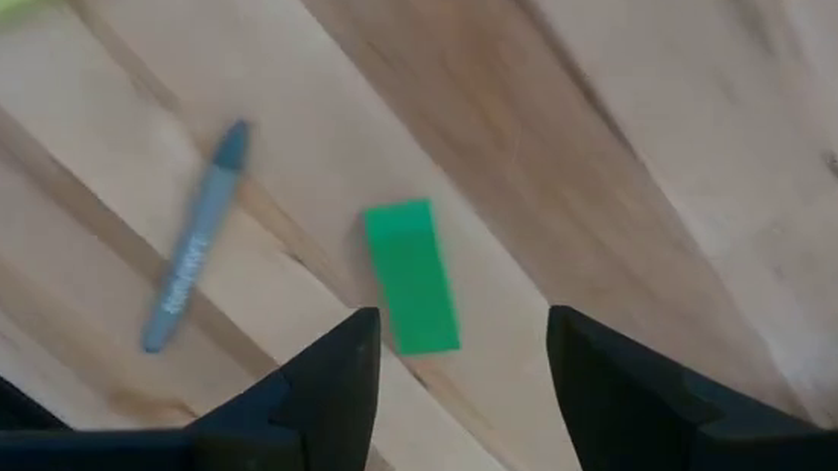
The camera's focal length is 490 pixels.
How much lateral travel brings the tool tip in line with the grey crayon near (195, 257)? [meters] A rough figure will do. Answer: That's 0.08 m left.
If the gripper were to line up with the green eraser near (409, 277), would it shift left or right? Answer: That's left.
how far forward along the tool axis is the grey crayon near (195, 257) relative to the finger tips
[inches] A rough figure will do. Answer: About 2 in along the axis.
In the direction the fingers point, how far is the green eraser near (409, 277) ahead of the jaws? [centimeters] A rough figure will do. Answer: Close to 4 cm.
